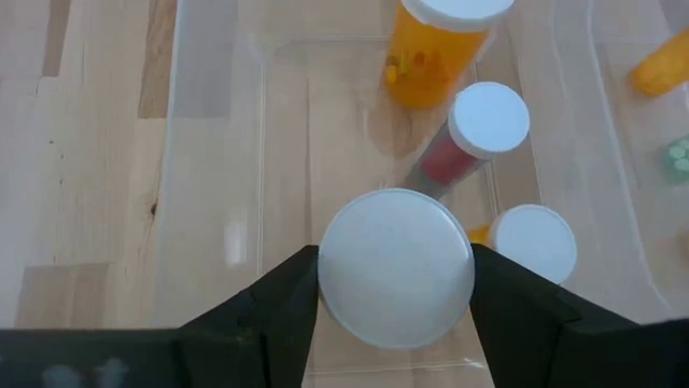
Q: Is the orange bottle located at x=444, y=27 or the white cap located at x=395, y=257 nearer my end effector?
A: The white cap
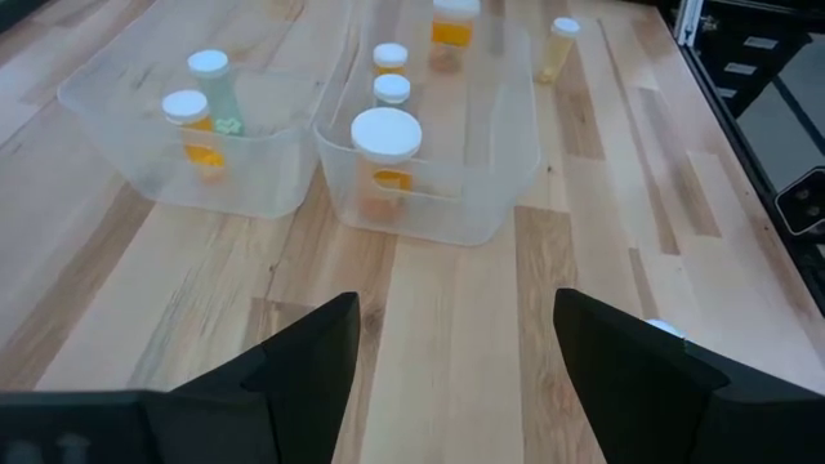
Q: Is the small bottle located at x=210, y=68 or the white cap located at x=384, y=129 nearer my end effector?
A: The white cap
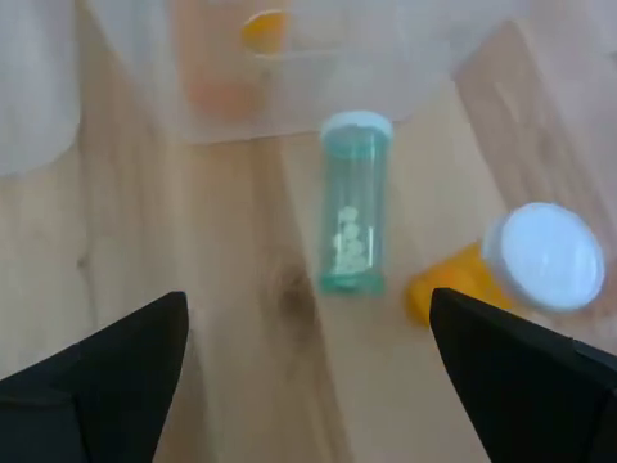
Q: Is the small bottle located at x=357, y=133 or the white cap located at x=543, y=256 nearer my end effector?
A: The white cap
